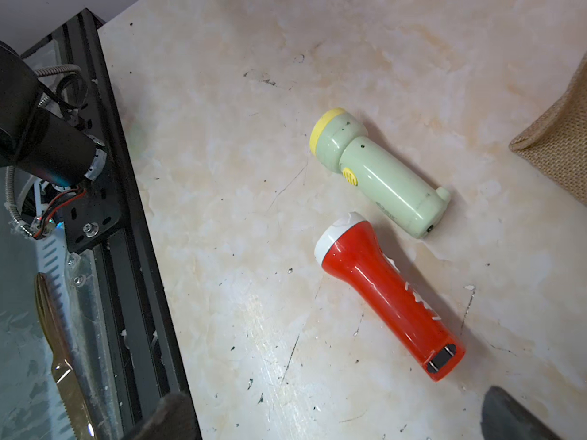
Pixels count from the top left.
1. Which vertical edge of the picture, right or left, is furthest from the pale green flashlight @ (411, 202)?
left
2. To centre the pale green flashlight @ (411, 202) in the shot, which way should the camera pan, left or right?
right
